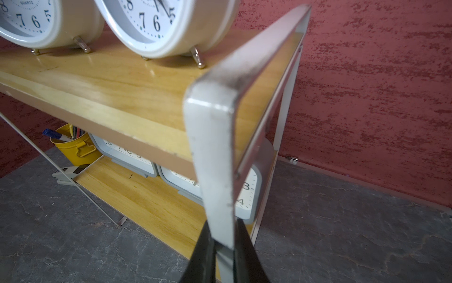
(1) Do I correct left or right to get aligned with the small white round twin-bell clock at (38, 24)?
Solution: Left
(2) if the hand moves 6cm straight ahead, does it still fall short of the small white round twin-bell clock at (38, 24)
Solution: Yes
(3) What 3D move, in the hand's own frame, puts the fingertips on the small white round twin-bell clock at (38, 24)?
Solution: Left: 15.3cm; up: 10.8cm; forward: 9.1cm
